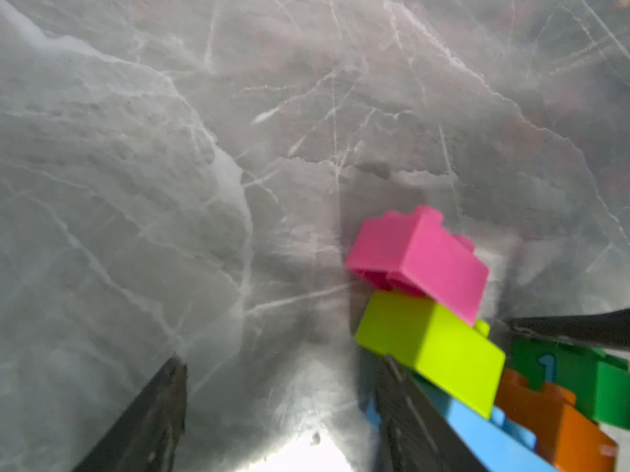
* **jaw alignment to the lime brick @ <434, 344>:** right: 4.1 centimetres, up: 1.1 centimetres
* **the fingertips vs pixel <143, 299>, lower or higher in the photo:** lower
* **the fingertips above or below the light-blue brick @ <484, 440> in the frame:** above
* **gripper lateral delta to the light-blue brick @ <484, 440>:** right: 3.9 centimetres
